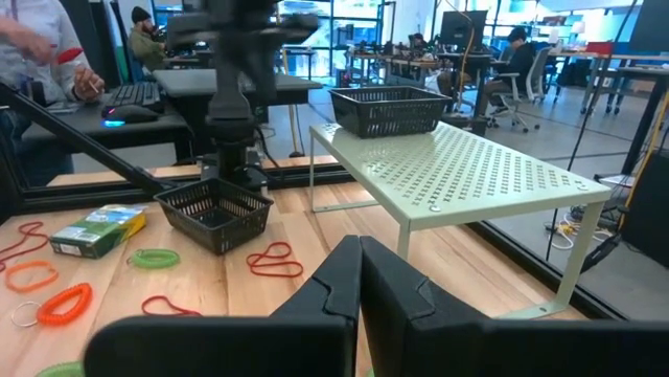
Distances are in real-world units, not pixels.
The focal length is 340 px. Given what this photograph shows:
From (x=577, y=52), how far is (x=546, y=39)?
1.296 ft

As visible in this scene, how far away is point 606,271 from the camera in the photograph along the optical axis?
72.27 inches

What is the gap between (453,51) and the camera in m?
4.17

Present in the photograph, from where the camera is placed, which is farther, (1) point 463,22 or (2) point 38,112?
(1) point 463,22

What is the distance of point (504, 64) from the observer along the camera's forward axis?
13.659ft

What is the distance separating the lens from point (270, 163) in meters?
0.76

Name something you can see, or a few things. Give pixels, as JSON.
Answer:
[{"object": "black mesh tray", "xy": [386, 108]}]

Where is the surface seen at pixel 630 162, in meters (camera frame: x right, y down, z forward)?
(2.687, -0.254, 2.999)

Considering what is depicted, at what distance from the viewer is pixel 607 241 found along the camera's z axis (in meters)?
1.91

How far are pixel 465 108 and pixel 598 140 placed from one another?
5.284 ft

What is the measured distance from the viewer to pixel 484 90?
4316 mm

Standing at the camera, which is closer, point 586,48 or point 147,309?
point 147,309

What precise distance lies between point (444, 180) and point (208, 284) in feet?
1.00

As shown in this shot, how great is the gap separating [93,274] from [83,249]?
49mm

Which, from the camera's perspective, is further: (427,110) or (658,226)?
(658,226)

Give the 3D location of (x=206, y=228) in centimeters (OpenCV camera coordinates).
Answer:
(-16.7, 5.0, 45.3)

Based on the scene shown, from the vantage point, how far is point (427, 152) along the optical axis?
1.402 ft

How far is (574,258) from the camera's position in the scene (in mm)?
374
